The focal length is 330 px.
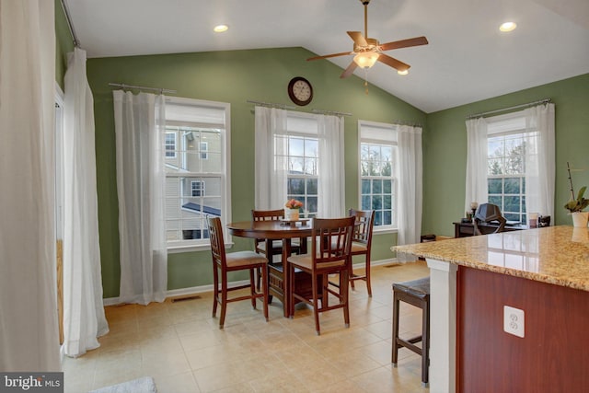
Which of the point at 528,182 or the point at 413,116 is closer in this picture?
the point at 528,182

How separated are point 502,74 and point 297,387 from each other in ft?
14.9

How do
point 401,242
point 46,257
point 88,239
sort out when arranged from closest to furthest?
1. point 46,257
2. point 88,239
3. point 401,242

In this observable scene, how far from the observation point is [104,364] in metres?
2.39

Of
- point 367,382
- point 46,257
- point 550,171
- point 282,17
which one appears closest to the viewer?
point 46,257

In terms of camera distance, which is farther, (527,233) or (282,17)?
(282,17)

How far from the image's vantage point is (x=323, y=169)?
15.7ft

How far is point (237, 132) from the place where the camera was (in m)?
4.24

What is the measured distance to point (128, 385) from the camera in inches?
83.4

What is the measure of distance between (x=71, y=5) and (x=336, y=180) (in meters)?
3.50

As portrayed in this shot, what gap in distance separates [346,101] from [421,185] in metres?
2.03

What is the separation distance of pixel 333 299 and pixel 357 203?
1.86 meters

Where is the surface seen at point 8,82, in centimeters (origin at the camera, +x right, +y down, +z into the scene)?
(-81, -32, 93)

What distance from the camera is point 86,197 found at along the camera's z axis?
106 inches

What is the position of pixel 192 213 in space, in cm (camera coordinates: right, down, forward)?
(-127, 22, 410)

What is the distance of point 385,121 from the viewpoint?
5.45 metres

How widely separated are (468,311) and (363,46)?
7.32 feet

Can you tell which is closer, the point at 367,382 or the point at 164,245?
the point at 367,382

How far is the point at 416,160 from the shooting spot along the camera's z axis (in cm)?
566

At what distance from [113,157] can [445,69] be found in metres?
4.36

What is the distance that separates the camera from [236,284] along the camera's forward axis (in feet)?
13.8

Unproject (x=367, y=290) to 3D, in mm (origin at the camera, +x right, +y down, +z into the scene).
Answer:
(880, 1129, 3943)

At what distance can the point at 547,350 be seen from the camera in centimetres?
130
